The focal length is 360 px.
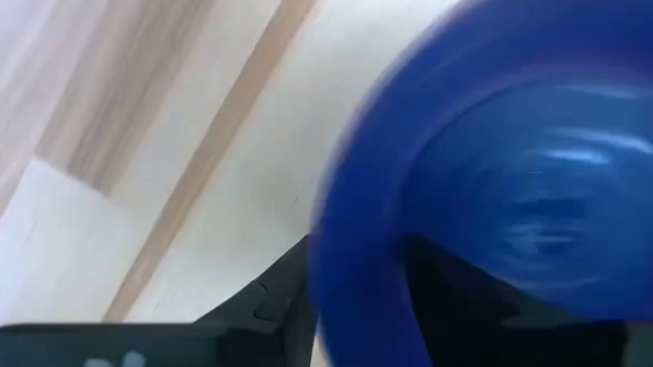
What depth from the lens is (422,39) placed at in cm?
9.4

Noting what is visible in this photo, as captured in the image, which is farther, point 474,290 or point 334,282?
point 334,282

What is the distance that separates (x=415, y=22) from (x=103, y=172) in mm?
97

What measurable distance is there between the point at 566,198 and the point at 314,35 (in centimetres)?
8.6

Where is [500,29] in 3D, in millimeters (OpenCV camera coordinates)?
(44, -39, 90)

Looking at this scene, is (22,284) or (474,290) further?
(22,284)

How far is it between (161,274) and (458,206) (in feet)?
0.294

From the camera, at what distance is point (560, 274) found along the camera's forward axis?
0.107 meters

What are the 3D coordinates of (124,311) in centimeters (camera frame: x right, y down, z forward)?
(-6.0, 3.8, 10.5)

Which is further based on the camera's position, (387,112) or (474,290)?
(387,112)

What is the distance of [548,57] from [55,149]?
138 millimetres

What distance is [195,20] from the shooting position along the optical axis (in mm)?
95

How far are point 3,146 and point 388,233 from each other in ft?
0.368

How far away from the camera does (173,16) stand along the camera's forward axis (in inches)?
3.72

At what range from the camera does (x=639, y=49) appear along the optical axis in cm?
9.1

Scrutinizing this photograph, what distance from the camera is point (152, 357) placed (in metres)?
0.036

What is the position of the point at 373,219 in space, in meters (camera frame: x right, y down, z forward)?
(0.013, 0.010, 0.100)

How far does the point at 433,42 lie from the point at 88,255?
0.376ft

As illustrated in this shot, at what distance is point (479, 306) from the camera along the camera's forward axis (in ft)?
0.211

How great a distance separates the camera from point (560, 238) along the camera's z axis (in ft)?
0.345

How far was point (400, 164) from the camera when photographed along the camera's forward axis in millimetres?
100
